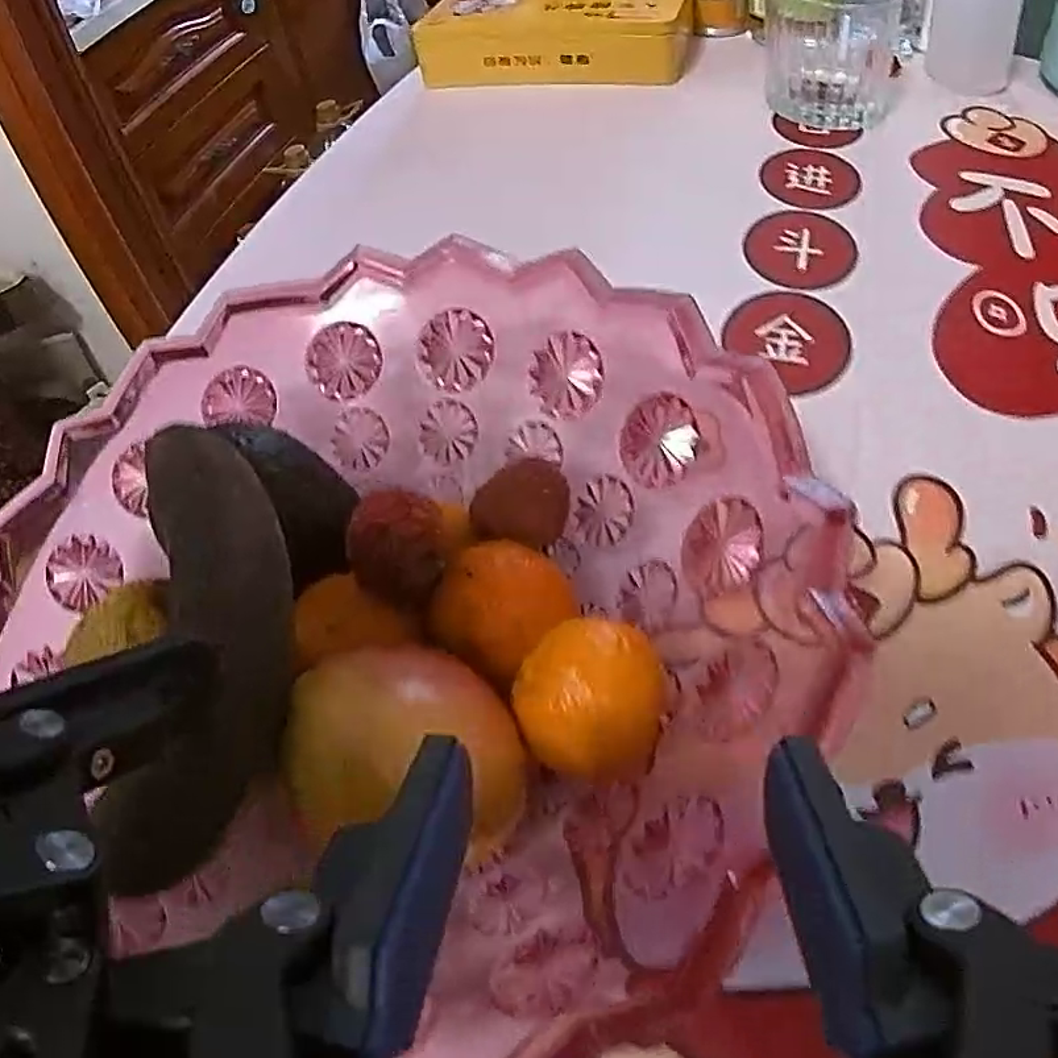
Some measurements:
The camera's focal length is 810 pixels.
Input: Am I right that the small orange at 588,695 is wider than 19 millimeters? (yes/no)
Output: Yes
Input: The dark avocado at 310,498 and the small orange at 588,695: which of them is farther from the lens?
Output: dark avocado
